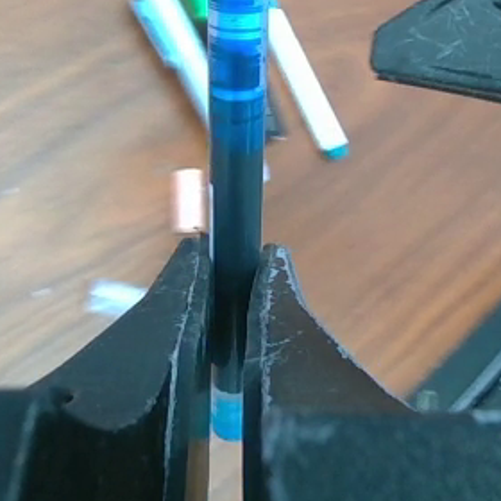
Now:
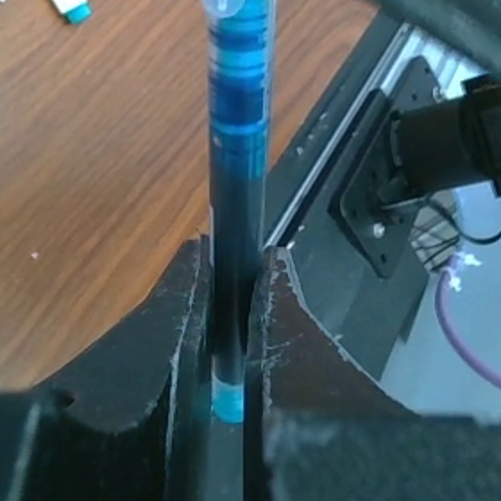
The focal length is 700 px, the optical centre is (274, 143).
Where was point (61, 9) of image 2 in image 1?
[325, 148]
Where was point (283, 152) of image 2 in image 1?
out of view
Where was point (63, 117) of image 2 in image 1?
[314, 235]
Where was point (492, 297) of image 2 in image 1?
out of view
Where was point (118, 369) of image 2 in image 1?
on the gripper
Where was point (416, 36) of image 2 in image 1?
out of view
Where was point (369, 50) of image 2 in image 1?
out of view
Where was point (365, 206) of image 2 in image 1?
out of view
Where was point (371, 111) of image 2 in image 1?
out of view
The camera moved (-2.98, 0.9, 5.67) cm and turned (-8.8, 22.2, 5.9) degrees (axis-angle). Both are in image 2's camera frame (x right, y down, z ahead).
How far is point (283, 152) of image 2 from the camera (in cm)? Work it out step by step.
Same point in image 1: out of view, so can't triangulate
Estimated depth ≈ 42.9 cm
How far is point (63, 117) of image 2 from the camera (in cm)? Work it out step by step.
Same point in image 1: (314, 235)
Lens distortion: small
With the camera's turn undone = (314, 235) rotated by (8.8, -22.2, -5.9) degrees = (39, 138)
Disparity in x = 39 − 63 = -24 px
Pixels from centre = 39 − 274 = -235 px
Depth = (focal length × move right − pixels from centre × move ahead) ÷ disparity = (700 × (-2.98) − (-235) × 5.67) ÷ (-24) = (-2086 − (-1332.45)) ÷ (-24) = -753.55 ÷ (-24) = 31.4 cm
